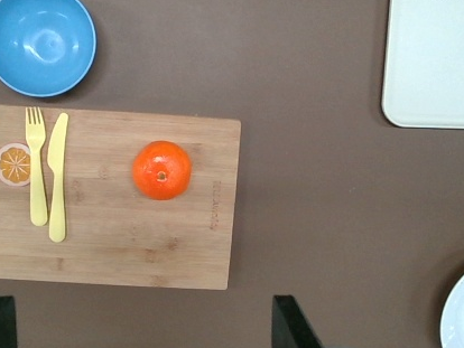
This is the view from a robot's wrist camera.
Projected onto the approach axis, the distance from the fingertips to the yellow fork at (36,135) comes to 40.7 cm.
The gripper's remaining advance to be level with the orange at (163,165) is 36.2 cm.
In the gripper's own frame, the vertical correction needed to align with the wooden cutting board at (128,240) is 11.0 cm down.
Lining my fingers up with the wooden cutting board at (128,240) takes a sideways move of 5.1 cm left.
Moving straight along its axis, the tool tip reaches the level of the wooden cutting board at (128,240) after 41.9 cm.
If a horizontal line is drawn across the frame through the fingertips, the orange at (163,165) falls above it.
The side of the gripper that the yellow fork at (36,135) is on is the left.
